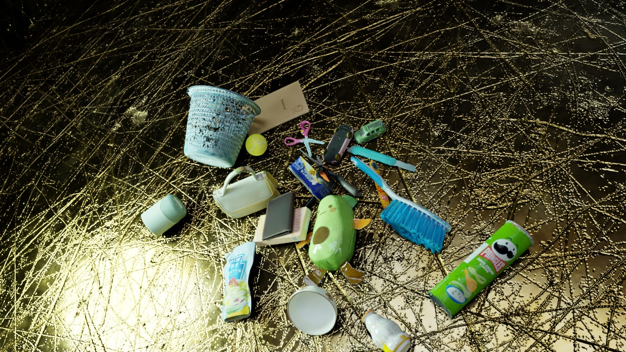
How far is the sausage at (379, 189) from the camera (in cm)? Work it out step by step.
Endpoints: (371, 160), (386, 207)
Physical size: about 12.8 cm
Size in pixels = sqrt((386 - 371)^2 + (207 - 160)^2) = 49 px
Focal length: about 450 px
Depth = focal length * physical size / size in pixels = 450 * 12.8 / 49 = 117.6 cm
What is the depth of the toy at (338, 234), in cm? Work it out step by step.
Endpoints: (351, 196), (351, 283)
Physical size: about 21.1 cm
Size in pixels = 283 - 196 = 87 px
Depth = focal length * physical size / size in pixels = 450 * 21.1 / 87 = 109.1 cm
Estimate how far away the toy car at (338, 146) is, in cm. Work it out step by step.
Endpoints: (348, 125), (328, 163)
Physical size: about 12.2 cm
Size in pixels = sqrt((348 - 328)^2 + (163 - 125)^2) = 43 px
Depth = focal length * physical size / size in pixels = 450 * 12.2 / 43 = 127.7 cm
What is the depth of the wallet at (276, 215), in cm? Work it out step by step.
Endpoints: (293, 191), (262, 240)
Physical size: about 14.8 cm
Size in pixels = sqrt((293 - 262)^2 + (240 - 191)^2) = 58 px
Depth = focal length * physical size / size in pixels = 450 * 14.8 / 58 = 114.8 cm
